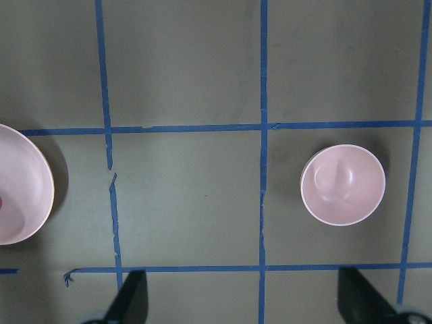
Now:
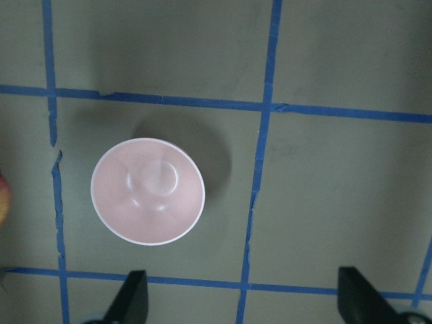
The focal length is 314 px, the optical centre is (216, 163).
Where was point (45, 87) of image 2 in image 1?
[103, 127]
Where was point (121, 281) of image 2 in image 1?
[165, 273]
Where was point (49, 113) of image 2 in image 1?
[106, 145]
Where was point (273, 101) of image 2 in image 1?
[268, 122]
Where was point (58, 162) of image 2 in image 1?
[114, 181]
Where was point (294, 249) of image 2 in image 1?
[298, 234]
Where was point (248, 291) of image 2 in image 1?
[266, 272]
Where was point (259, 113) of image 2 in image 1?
[259, 131]
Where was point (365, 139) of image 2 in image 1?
[341, 143]
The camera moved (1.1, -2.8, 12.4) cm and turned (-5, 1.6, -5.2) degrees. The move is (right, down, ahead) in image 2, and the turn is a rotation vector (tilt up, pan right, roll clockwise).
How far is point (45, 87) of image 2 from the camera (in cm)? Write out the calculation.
Same point in image 1: (103, 127)
Lens distortion: small
Corrected for the turn = (103, 127) rotated by (5, -1.6, 5.2) degrees = (96, 88)
Disparity in x = 96 - 45 = 51 px
Pixels from centre = 96 - 216 = -120 px
Depth = (focal length * move right - pixels from centre * move ahead) / disparity = (314 * 1.1 - (-120) * 12.4) / 51 = (345.4 - (-1488)) / 51 = 1833.4 / 51 = 35.9 cm
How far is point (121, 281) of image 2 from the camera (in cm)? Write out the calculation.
Same point in image 1: (165, 273)
Lens distortion: small
Corrected for the turn = (165, 273) rotated by (5, -1.6, 5.2) degrees = (149, 238)
Disparity in y = 238 - 281 = -43 px
Pixels from centre = 238 - 163 = 75 px
Depth = (focal length * move down - pixels from centre * move ahead) / disparity = (314 * (-2.8) - 75 * 12.4) / (-43) = (-879.2 - 930) / (-43) = -1809.2 / (-43) = 42.1 cm
